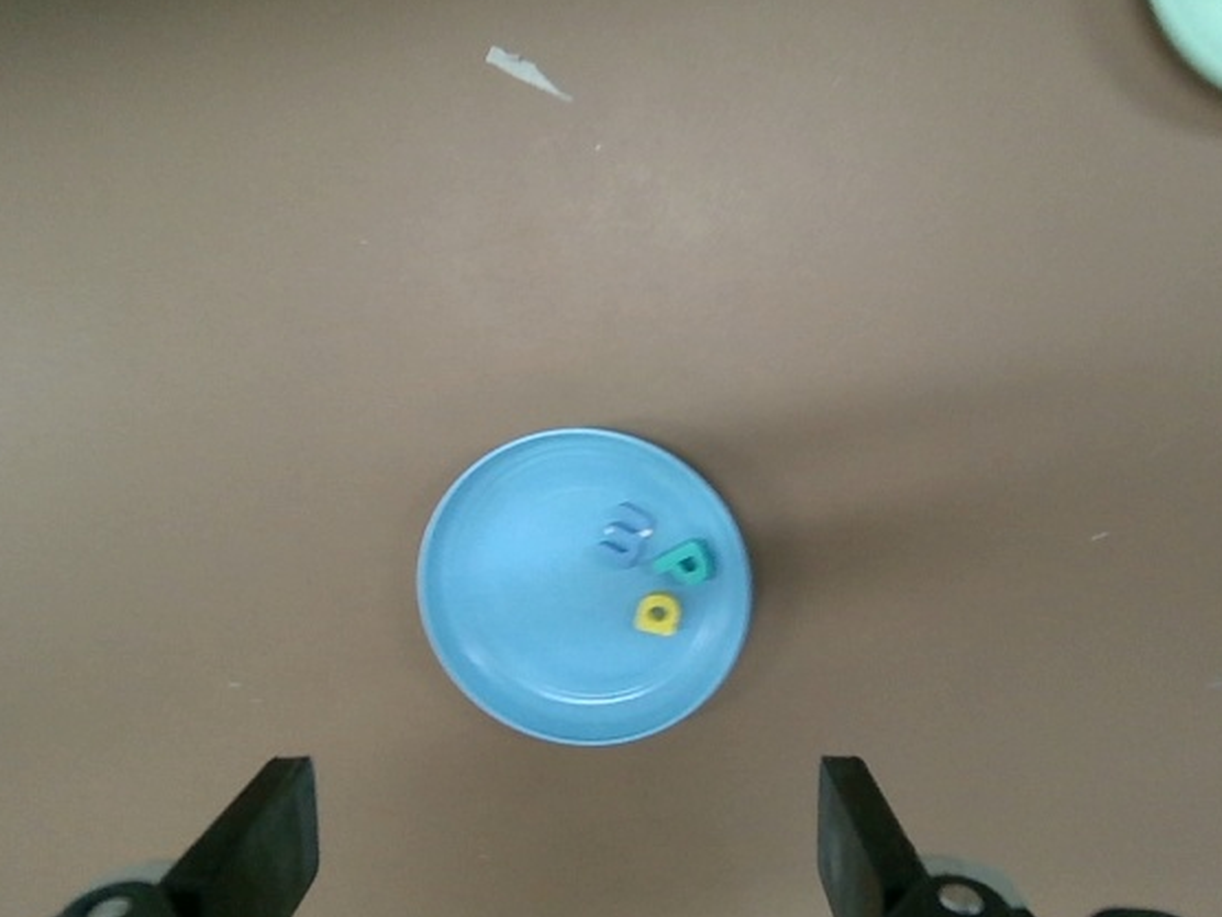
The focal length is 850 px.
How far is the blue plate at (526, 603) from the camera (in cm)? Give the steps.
True size: about 19.8 cm
Edge pixels: (418, 587), (750, 587)
Apparent size = 750 - 418 = 332 px
Depth = focal length * true size / apparent size = 850 * 19.8 / 332 = 50.7 cm
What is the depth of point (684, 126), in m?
0.481
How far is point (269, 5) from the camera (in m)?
0.486
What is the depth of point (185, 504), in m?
0.540
